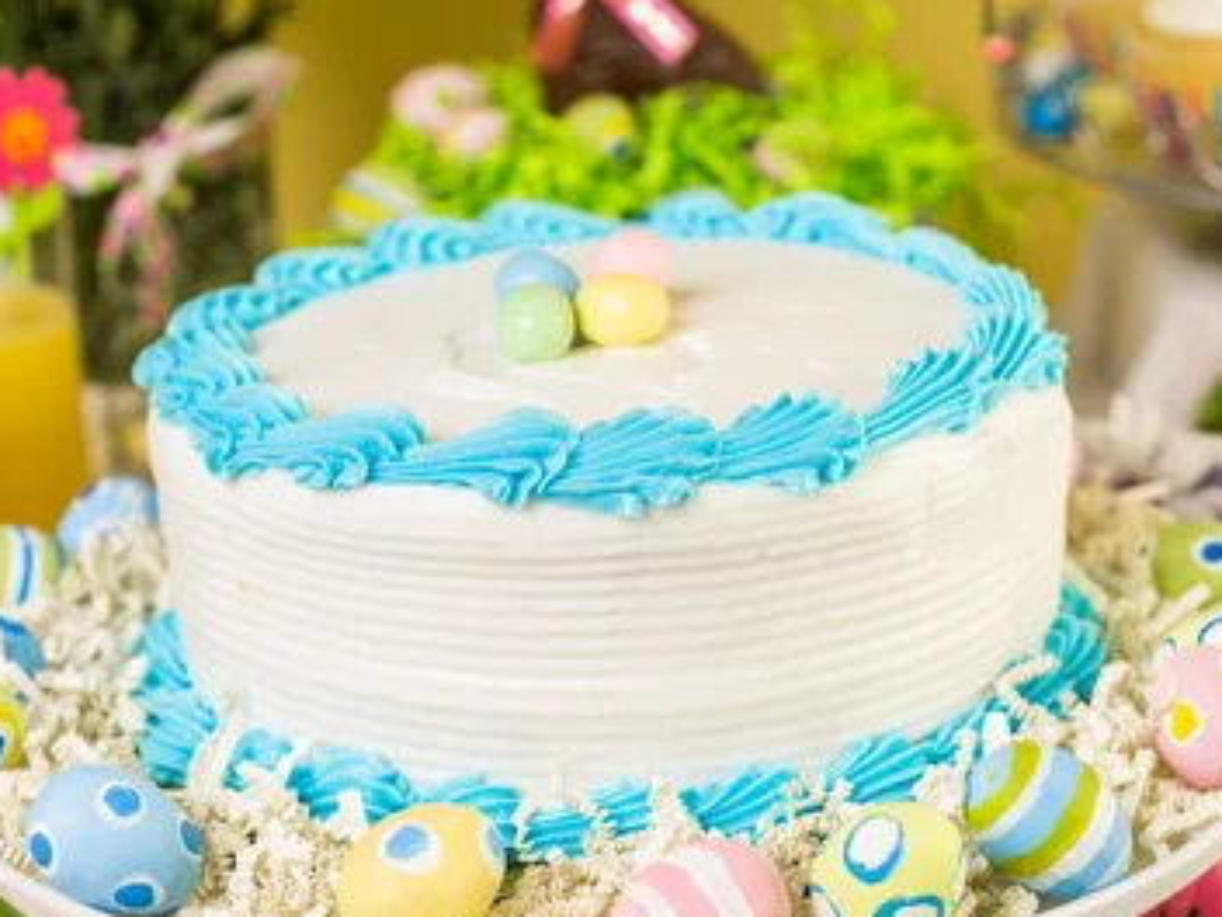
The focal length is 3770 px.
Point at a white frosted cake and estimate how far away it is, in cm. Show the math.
Pixel: (612, 515)
Edges: (168, 536), (1064, 488)
Size in pixels = √((1064 - 168)² + (536 - 488)²) = 897 px
Real size ≈ 20.0 cm
Depth = focal length × real size / size in pixels = 3770 × 20.0 / 897 = 84.1 cm
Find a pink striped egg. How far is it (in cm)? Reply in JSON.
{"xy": [702, 915], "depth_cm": 78.5}
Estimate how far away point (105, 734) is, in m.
0.88
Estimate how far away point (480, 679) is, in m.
0.83
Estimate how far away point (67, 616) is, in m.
0.93
